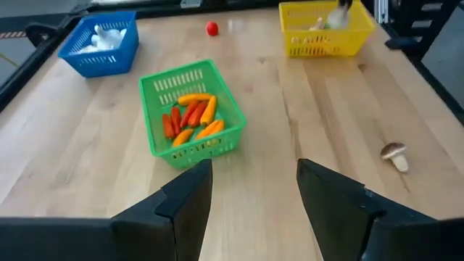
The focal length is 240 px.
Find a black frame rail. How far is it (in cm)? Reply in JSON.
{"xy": [32, 64], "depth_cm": 48.0}
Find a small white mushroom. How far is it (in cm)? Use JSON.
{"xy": [392, 152], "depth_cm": 27.5}
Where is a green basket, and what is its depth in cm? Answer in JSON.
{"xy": [196, 77], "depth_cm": 37.0}
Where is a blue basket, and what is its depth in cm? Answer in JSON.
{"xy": [105, 62], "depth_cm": 42.7}
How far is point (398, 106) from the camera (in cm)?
34.5
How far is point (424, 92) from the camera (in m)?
0.36
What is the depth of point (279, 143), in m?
0.32
